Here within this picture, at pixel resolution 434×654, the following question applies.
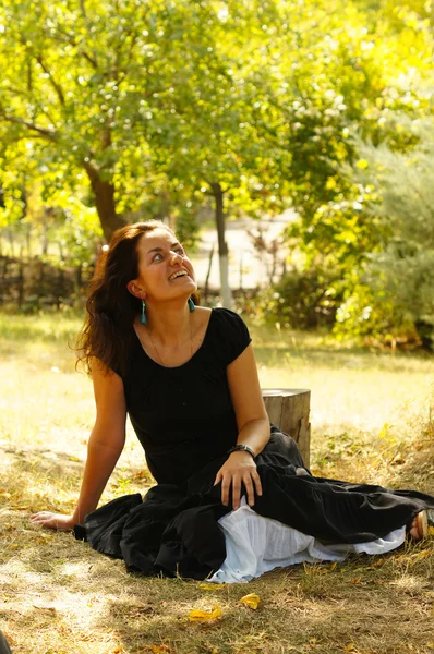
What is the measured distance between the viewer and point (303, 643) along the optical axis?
2861 millimetres

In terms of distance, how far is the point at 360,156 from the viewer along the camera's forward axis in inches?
510

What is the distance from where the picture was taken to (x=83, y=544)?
402cm

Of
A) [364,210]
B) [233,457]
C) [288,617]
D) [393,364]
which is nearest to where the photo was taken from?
[288,617]

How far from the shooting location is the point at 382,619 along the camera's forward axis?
3.06 meters

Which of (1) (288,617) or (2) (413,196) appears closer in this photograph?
(1) (288,617)

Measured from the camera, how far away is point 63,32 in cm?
1220

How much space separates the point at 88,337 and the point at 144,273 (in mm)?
408

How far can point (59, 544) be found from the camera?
4016mm

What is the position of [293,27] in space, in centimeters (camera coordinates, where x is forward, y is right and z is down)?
(1447, 122, -476)

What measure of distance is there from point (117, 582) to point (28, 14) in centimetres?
1009

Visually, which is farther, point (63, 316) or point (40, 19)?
point (63, 316)

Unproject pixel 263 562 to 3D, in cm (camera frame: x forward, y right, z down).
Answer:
(367, 19, 95)

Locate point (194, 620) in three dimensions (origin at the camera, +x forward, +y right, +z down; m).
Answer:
(3.02, -0.07, 0.98)

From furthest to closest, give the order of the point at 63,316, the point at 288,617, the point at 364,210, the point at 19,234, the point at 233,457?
the point at 19,234, the point at 63,316, the point at 364,210, the point at 233,457, the point at 288,617

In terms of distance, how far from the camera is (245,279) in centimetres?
2178

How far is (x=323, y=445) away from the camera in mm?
6312

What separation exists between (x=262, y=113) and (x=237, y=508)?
36.6 feet

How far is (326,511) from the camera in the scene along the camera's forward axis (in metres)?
3.69

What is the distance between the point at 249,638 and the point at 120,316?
173cm

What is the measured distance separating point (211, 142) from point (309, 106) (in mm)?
3094

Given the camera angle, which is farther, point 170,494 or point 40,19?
point 40,19

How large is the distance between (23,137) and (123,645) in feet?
36.3
